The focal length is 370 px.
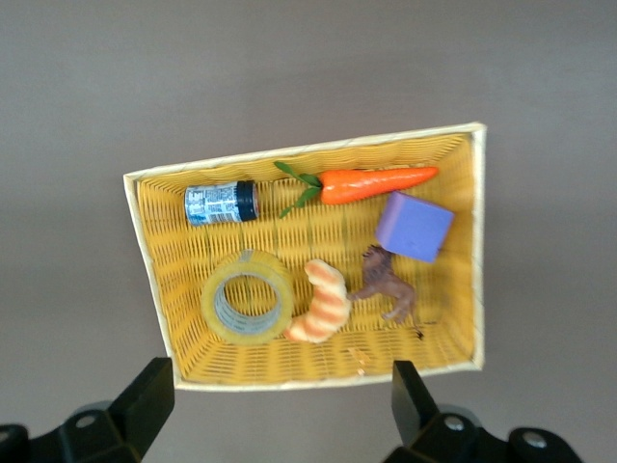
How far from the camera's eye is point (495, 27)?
0.419m

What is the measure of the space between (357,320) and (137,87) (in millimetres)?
401

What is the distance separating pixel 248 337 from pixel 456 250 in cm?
27.4

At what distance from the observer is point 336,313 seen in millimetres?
463

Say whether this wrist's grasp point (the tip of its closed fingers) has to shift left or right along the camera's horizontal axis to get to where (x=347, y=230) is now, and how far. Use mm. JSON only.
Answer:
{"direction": "right", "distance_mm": 57}

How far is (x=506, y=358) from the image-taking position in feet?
1.687

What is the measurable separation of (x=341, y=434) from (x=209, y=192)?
0.400m

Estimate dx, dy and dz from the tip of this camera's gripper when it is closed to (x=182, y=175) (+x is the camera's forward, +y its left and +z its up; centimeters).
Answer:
(24.9, 13.1, 12.4)

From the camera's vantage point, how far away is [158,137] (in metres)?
0.454

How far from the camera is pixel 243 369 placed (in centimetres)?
48.8

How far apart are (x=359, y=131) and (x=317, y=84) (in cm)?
7.3

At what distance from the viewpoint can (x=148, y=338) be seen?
51.7 cm

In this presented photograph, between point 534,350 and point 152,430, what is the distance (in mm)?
535

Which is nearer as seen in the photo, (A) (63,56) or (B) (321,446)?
(A) (63,56)

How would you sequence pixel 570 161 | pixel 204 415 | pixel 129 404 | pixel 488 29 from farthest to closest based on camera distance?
pixel 204 415, pixel 570 161, pixel 488 29, pixel 129 404

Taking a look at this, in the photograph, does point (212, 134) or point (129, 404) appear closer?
point (129, 404)

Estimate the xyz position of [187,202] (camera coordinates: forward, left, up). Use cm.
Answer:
(41.8, 13.8, 3.5)

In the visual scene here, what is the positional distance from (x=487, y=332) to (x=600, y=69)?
346mm

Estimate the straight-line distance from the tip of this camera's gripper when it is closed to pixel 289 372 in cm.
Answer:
33.5

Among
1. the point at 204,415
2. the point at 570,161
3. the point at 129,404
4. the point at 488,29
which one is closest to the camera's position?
the point at 129,404

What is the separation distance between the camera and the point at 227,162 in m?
0.399

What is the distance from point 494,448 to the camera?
0.331 ft

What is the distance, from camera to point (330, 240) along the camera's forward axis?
0.479 metres

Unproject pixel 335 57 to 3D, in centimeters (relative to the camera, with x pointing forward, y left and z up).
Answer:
(43.0, -2.8, 20.3)

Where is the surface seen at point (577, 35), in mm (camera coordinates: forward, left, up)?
(420, -303, 225)

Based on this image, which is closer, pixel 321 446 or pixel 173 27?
pixel 173 27

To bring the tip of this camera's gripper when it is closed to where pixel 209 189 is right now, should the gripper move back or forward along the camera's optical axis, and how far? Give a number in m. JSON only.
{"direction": "forward", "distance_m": 0.261}
